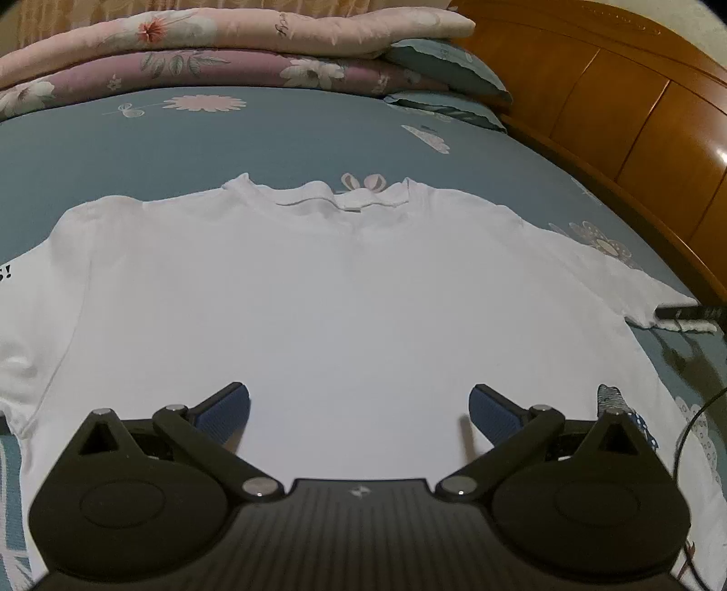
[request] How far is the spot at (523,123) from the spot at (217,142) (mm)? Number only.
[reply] 998
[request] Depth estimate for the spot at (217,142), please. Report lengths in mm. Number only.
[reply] 342
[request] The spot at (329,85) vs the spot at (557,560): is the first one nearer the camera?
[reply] no
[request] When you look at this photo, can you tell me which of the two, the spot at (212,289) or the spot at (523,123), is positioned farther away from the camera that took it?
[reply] spot at (523,123)
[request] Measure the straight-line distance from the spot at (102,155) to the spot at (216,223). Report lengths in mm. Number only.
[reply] 230
